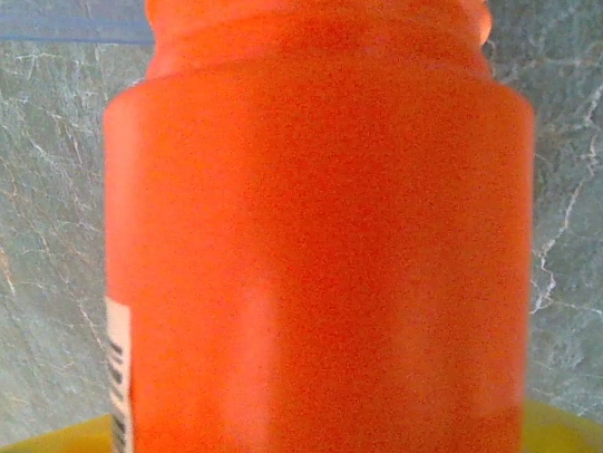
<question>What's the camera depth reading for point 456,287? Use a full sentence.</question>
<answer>Point 456,287 has a depth from the camera of 1.9 in.</answer>
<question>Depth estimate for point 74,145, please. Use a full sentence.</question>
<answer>Point 74,145 lies at roughly 5.9 in from the camera.</answer>
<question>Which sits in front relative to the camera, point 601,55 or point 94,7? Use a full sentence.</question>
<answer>Of point 94,7 and point 601,55, the one nearer the lens is point 601,55.</answer>
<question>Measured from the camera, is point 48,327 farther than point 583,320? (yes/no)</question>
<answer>Yes</answer>
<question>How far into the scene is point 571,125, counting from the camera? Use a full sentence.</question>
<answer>The estimated depth of point 571,125 from the camera is 3.4 in.</answer>
